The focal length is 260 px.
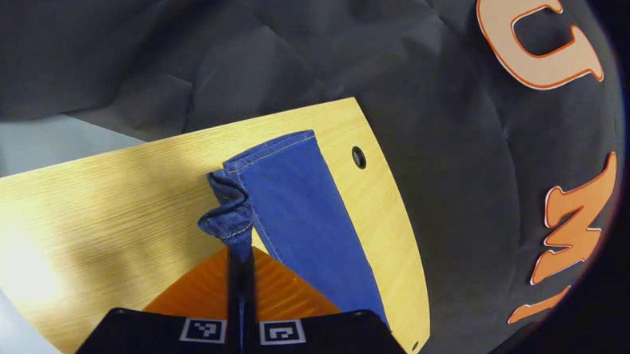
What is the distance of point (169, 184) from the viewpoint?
23.8cm

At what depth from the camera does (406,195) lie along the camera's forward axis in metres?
0.730

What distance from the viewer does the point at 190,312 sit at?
76mm

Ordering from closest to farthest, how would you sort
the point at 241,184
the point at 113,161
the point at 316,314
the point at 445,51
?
the point at 316,314 < the point at 113,161 < the point at 241,184 < the point at 445,51

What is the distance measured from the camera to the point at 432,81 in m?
0.534

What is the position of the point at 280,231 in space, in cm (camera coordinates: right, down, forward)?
(-4.4, 8.5, 34.3)

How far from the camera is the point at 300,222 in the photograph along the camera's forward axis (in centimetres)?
37.8

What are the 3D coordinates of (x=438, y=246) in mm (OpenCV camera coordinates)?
(399, 251, 714)

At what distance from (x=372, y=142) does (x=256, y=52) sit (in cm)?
43.4

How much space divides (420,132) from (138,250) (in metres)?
0.641

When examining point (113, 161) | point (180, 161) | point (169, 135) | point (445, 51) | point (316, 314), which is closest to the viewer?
point (316, 314)

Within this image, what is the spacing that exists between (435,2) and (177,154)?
0.622 metres

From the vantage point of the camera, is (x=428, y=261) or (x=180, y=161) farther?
(x=428, y=261)

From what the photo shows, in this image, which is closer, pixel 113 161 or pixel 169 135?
pixel 113 161

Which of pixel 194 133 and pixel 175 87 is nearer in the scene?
pixel 194 133

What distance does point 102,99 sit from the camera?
63.0 cm

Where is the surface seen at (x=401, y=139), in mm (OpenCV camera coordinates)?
(238, -105, 659)

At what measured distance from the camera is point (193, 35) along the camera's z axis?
0.544 metres

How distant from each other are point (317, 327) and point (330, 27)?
0.687 metres

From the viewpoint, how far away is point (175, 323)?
6.3 centimetres

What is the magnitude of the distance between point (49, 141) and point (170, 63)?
0.601 meters

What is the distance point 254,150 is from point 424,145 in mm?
470

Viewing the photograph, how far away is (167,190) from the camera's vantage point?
0.235 metres
